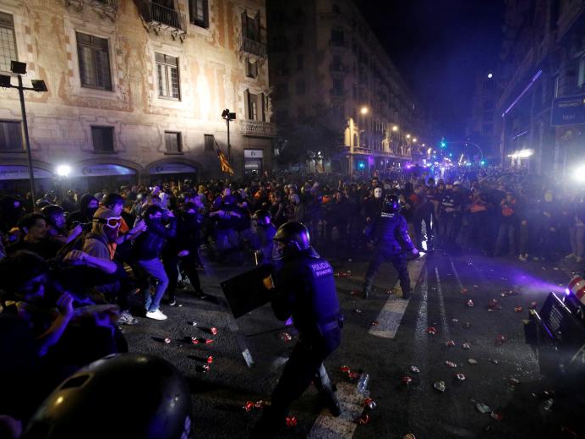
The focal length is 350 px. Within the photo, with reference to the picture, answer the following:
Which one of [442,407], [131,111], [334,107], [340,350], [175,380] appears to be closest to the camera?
[175,380]

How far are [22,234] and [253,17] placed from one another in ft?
99.9

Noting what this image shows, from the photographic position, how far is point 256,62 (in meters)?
30.8

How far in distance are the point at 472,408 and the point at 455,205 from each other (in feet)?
29.3

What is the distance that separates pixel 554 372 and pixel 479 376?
44.3 inches

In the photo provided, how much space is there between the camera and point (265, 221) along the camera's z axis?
7.40 metres

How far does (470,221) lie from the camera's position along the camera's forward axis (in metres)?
11.2

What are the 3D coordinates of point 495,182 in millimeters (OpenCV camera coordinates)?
(11364, -2088, 19210)

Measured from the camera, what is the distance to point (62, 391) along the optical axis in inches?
71.0

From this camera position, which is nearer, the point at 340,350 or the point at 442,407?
the point at 442,407

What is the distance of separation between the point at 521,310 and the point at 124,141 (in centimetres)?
2261

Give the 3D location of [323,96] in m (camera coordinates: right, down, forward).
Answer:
(4.21, -16.81, 47.17)

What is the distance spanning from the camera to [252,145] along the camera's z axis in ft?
101

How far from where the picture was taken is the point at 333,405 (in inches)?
144

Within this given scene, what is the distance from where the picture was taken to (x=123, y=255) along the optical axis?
6426 millimetres

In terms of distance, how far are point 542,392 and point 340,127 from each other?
4645 cm

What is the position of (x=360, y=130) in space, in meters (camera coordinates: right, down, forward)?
(10.75, -14.03, 54.59)

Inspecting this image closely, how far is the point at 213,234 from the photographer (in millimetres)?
9900

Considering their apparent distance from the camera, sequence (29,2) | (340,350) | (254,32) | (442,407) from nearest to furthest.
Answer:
(442,407)
(340,350)
(29,2)
(254,32)

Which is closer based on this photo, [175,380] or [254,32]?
[175,380]

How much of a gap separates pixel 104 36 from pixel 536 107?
35.1 metres

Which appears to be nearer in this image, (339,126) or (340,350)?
(340,350)

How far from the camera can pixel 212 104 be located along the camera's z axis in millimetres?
27405
